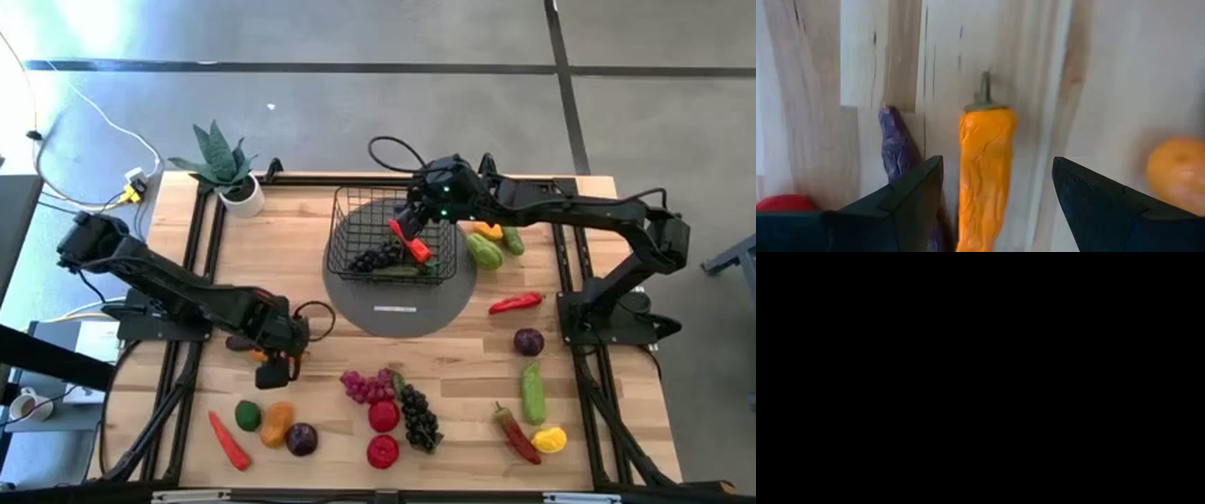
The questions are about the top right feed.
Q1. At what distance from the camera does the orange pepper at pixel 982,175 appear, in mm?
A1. 116

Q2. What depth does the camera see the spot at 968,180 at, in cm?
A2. 11.6

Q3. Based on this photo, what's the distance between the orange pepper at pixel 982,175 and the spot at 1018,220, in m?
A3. 0.064

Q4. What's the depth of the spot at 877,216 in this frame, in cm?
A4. 5.2

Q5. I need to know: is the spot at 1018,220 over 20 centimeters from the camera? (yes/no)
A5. No.

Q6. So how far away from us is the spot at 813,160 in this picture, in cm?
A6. 13.7

